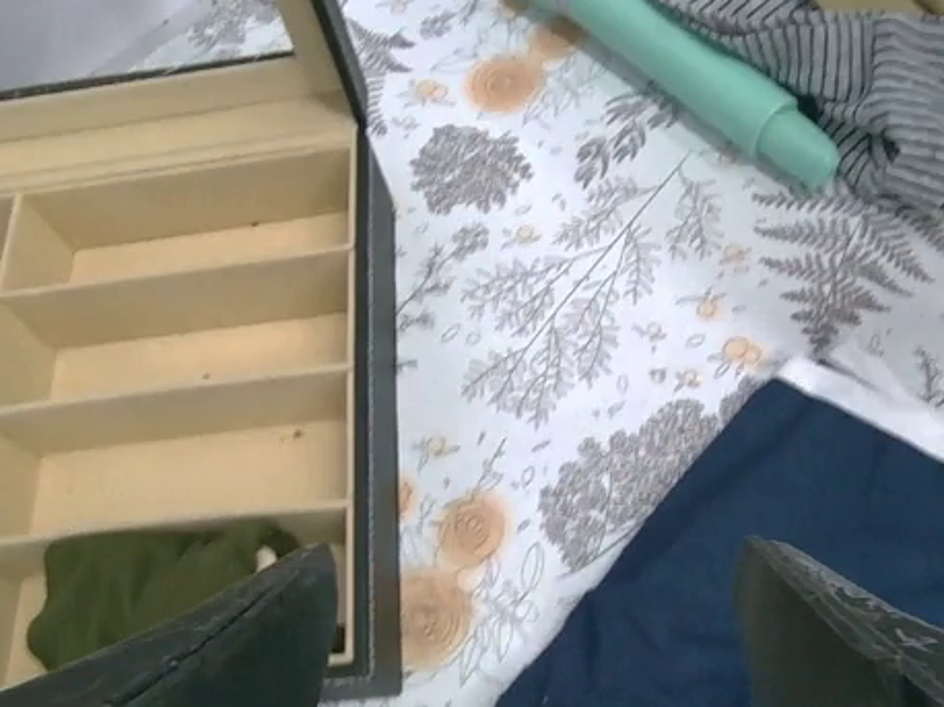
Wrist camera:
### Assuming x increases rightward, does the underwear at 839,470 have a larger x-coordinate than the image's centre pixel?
Yes.

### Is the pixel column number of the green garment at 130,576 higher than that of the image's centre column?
No.

